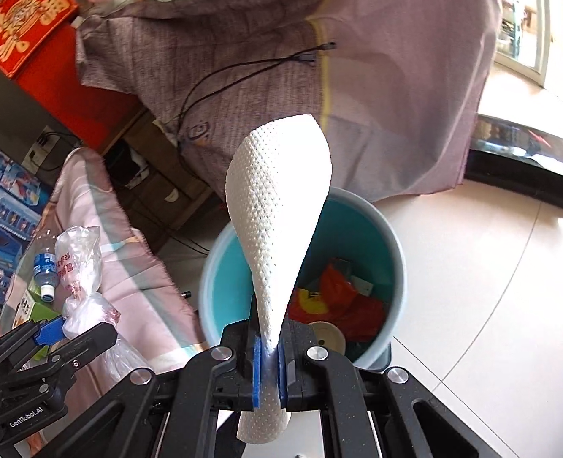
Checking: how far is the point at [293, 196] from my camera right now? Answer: Around 10.1 centimetres
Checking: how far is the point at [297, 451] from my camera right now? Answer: Around 48.6 centimetres
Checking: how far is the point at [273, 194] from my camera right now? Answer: Around 10.0 centimetres
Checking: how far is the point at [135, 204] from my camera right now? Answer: Around 68.5 centimetres
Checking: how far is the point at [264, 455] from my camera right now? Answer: Around 50.2 centimetres
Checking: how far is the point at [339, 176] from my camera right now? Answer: Around 42.3 centimetres
